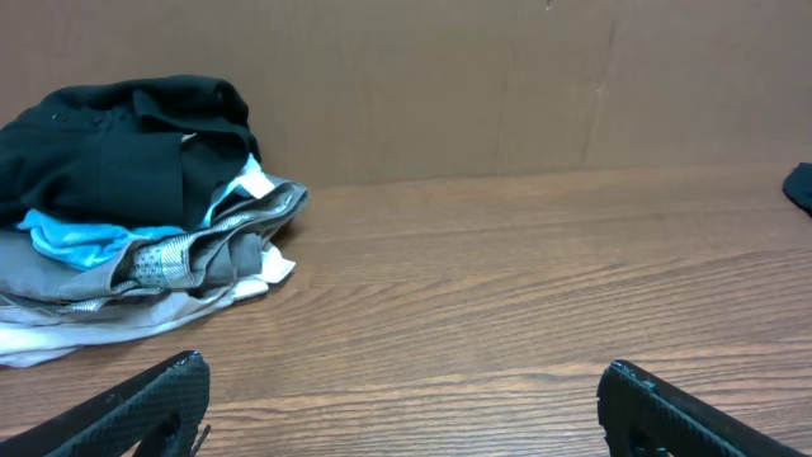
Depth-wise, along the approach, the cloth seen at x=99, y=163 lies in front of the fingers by 23.0 cm.
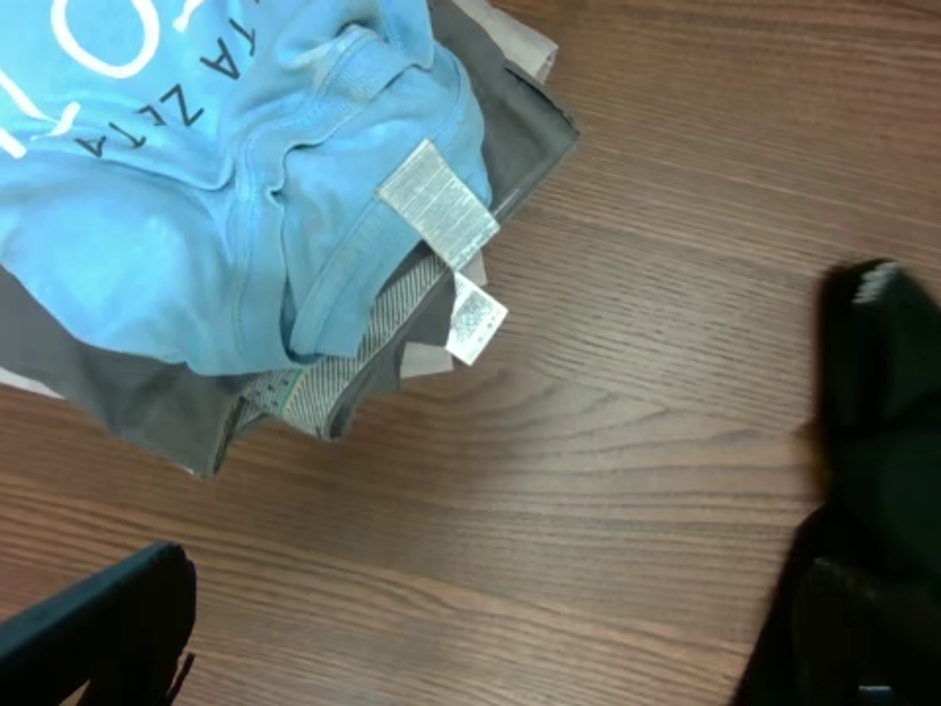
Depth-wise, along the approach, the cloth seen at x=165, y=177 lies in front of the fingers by 18.3 cm.
